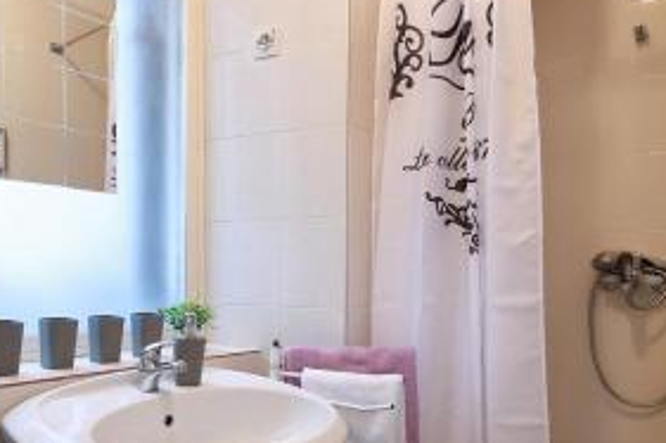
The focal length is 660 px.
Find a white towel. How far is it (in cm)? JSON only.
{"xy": [363, 420], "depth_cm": 128.1}
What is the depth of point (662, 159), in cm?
178.3
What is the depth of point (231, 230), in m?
1.596
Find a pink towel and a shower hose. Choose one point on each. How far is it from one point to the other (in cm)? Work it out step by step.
Pink towel: pixel (370, 368), depth ≈ 134.3 cm
Shower hose: pixel (643, 309), depth ≈ 181.2 cm
Difference in the image plane ≈ 80.6 cm
Depth difference = 181.2 − 134.3 = 46.9 cm
Straight-line distance = √(difference in the image plane² + depth difference²) = √(80.6² + 46.9²) = 93.3 cm
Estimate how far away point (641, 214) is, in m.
1.818
